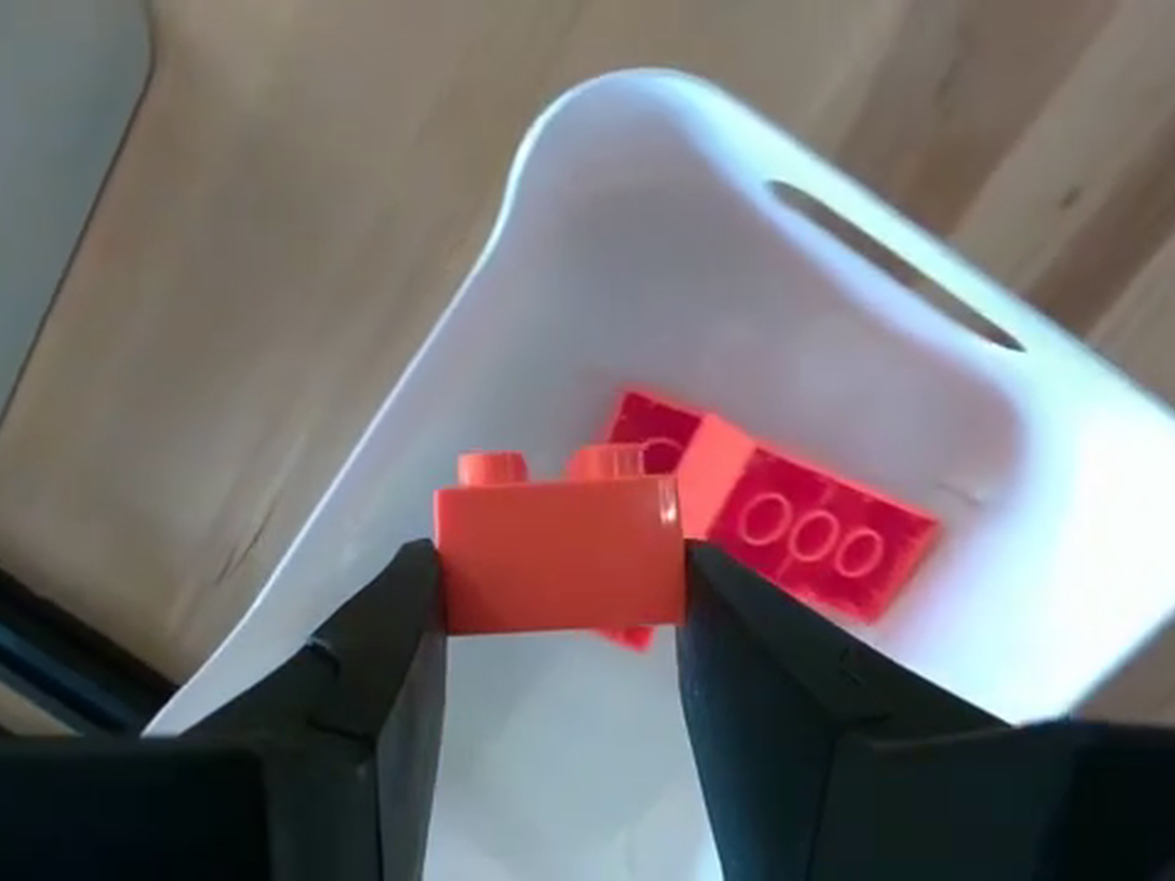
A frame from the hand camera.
Operator: If you were aiming the camera, would you swing it left or right to put the white bin at (1070, 441) dead centre?
Robot: right
Operator: Which of the image's two halves, left or right, should you print if you want the part of the white bin at (1070, 441) in the print?
Robot: right
